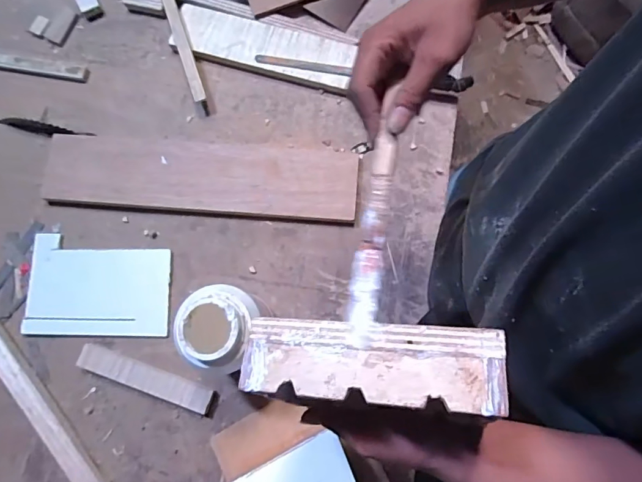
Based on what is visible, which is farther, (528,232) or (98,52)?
(98,52)

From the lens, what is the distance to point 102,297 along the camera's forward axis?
0.607 m

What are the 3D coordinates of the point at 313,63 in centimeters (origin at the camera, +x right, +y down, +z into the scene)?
(-1.2, -27.3, 65.4)

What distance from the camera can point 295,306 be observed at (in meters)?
0.595

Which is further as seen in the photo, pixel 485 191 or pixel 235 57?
pixel 235 57

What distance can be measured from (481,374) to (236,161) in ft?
1.576

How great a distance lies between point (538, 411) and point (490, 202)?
7.28 inches

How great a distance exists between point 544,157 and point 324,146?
381mm

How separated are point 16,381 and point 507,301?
0.626 meters

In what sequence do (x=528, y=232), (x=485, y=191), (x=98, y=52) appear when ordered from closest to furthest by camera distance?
1. (x=528, y=232)
2. (x=485, y=191)
3. (x=98, y=52)

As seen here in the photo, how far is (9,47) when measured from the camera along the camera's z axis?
70.0 cm

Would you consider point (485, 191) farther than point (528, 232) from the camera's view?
Yes

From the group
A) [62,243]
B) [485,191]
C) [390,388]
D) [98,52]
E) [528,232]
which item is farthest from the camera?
[98,52]

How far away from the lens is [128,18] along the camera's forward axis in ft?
2.305

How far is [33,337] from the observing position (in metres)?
0.596

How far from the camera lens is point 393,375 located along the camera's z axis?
10.00 inches

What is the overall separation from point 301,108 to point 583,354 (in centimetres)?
51.6

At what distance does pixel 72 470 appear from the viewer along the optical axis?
0.544m

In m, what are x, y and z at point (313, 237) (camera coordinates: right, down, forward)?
(-0.010, -0.006, 0.613)

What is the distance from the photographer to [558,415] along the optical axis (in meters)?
0.358

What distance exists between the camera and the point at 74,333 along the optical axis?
596 mm

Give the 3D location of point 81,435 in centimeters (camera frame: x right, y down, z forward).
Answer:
(-32.2, 26.1, 57.1)

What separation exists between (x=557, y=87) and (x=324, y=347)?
5.166 ft
